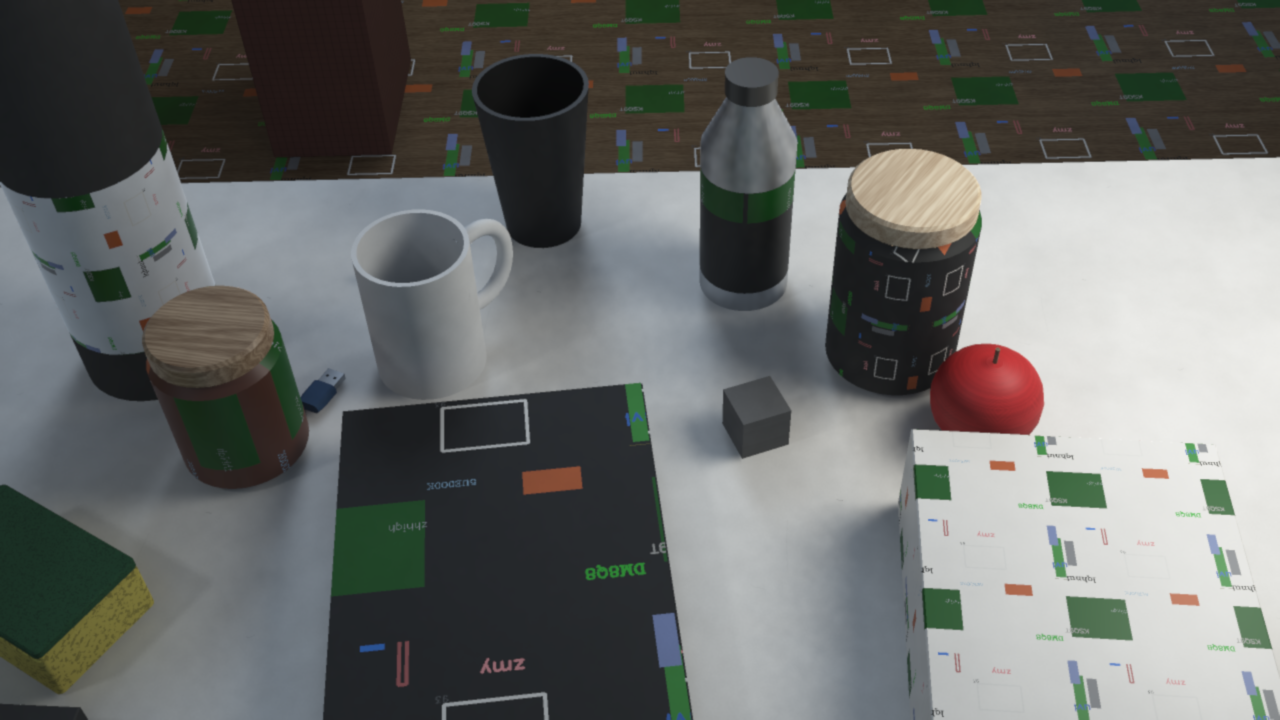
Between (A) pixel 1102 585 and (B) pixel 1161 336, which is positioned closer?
(A) pixel 1102 585

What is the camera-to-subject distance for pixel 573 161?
2.777 ft

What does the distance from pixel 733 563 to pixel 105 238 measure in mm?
377

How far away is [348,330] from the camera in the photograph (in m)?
0.841

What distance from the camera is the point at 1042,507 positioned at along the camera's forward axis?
65.2 cm

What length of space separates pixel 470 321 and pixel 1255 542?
447 mm

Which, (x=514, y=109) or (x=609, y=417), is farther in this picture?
(x=514, y=109)

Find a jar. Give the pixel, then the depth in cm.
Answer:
[901, 269], 71.3 cm

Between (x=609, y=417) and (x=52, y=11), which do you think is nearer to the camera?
(x=52, y=11)

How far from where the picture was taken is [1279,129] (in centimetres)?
204.0

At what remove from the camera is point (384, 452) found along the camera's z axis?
2.381ft

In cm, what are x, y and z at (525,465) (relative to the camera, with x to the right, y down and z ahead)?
(-6.1, 5.7, 71.7)

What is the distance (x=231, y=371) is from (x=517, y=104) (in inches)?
11.14

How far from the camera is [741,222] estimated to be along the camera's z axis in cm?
79.3

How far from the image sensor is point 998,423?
0.720 metres

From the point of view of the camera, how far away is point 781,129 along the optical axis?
2.513 ft

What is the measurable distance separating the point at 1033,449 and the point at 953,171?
0.523 ft

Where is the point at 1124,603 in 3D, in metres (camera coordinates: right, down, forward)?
(0.222, 0.111, 0.612)

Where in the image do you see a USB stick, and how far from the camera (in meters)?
(322,390), 0.794 meters
